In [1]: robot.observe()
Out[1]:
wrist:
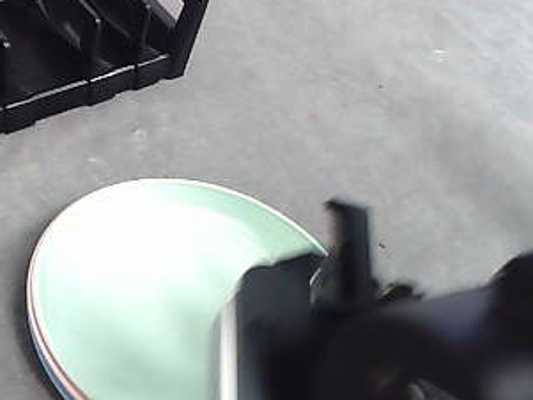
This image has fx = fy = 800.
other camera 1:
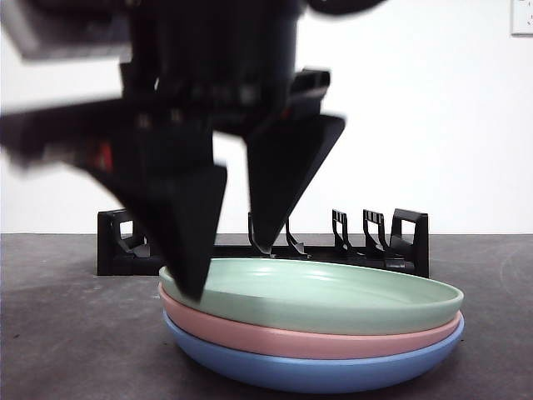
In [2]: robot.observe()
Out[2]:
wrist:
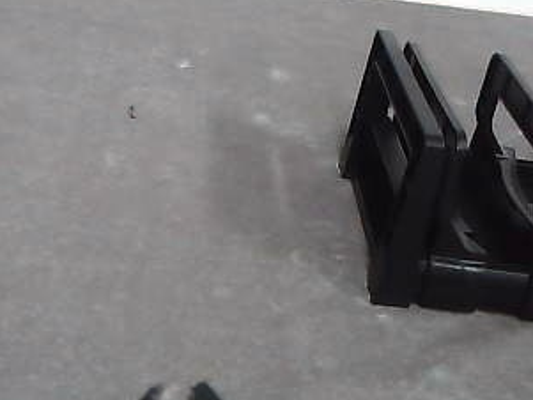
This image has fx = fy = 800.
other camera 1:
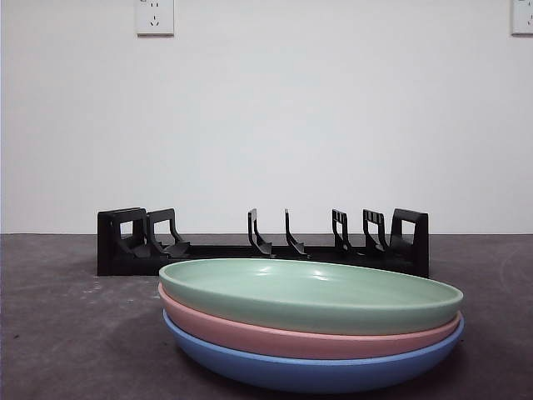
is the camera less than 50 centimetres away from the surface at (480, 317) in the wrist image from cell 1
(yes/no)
yes
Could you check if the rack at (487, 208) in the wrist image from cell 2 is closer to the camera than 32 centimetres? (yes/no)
no
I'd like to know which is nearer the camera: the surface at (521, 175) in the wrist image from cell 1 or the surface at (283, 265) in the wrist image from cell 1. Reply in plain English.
The surface at (283, 265) in the wrist image from cell 1, I think.
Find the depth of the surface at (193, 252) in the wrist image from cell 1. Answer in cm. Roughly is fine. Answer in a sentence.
The depth is 54 centimetres.
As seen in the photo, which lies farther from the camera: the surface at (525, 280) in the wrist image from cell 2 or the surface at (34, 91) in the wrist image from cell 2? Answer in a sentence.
The surface at (34, 91) in the wrist image from cell 2 is further.
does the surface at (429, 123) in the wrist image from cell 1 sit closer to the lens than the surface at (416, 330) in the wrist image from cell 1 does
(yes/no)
no
